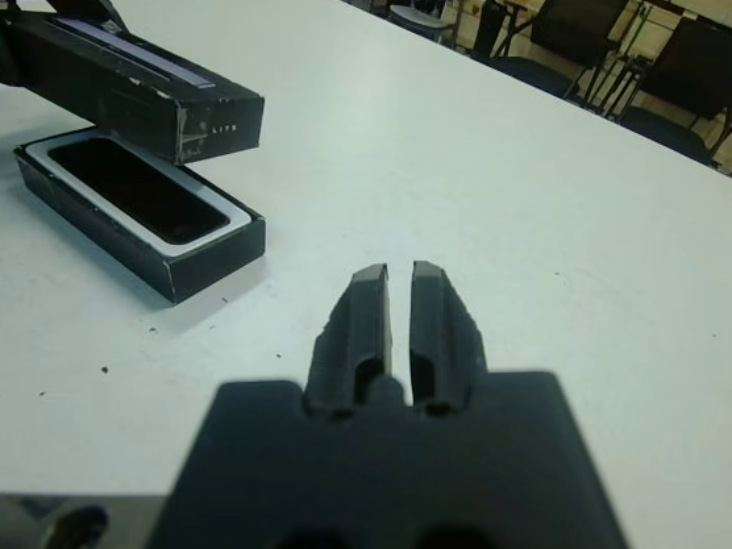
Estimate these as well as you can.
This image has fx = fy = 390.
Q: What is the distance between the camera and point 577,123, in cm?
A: 47.9 cm.
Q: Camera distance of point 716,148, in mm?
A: 1898 mm.
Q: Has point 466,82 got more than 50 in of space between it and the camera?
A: No.
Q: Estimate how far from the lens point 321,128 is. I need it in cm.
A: 31.0 cm.
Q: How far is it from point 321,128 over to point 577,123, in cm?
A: 35.3 cm.
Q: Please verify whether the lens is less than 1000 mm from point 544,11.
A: No.
